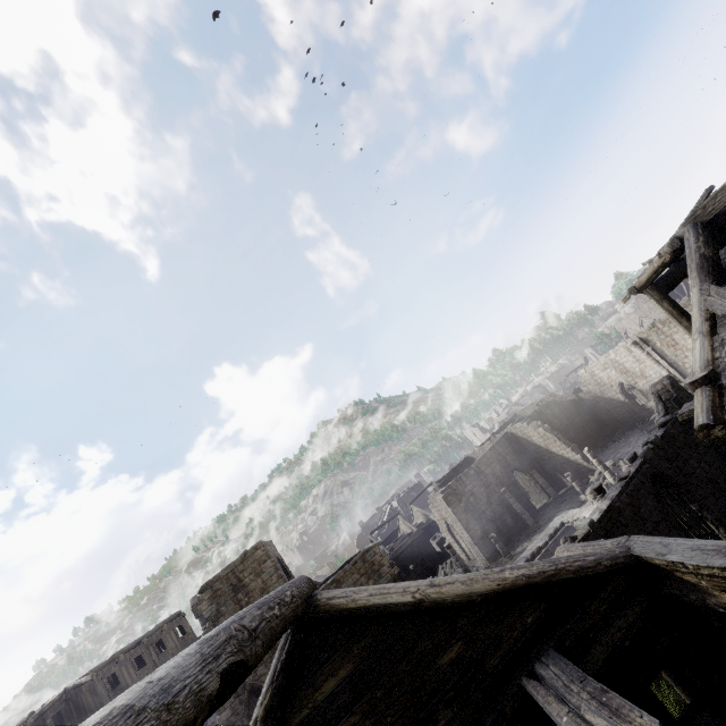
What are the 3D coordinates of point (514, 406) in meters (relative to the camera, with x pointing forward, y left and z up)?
(79.12, -33.01, -9.52)

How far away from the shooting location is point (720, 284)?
8508 millimetres

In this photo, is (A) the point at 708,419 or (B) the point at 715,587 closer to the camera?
(B) the point at 715,587

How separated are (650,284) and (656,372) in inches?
1042

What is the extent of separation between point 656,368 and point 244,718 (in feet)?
125

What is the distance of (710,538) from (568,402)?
2656cm

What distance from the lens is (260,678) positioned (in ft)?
64.6

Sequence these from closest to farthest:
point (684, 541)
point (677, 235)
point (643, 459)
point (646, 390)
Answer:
point (684, 541) → point (677, 235) → point (643, 459) → point (646, 390)

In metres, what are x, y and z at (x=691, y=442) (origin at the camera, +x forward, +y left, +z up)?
(16.05, -14.52, -3.54)

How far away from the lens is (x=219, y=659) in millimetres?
2477

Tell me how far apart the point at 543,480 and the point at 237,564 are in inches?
1002

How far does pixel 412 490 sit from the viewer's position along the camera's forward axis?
65500 mm

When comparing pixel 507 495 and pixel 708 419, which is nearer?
pixel 708 419

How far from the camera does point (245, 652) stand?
2.79m

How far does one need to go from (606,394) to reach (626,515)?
27.2 meters

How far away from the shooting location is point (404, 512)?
63281mm

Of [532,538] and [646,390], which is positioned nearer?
[532,538]

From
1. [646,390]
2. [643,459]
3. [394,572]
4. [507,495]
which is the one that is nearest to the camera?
[643,459]

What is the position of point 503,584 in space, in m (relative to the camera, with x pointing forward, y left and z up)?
(5.25, -2.03, -3.21)

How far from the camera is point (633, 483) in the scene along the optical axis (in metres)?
14.6

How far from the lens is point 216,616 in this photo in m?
20.6

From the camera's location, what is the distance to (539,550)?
26141mm

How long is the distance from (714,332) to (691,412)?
176 cm
